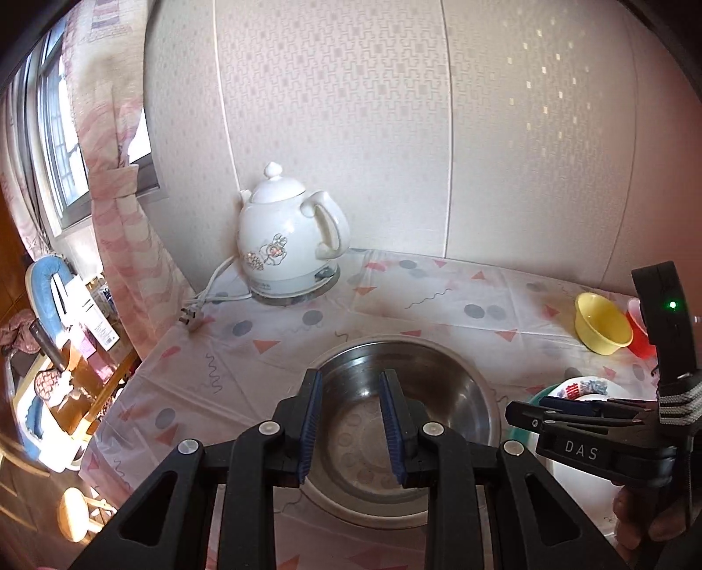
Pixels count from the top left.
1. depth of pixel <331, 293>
407 mm
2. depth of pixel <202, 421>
246 mm
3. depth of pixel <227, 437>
232 mm
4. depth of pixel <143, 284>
396 mm
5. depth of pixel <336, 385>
247 mm
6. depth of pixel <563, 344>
283 mm
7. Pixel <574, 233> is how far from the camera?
367 mm
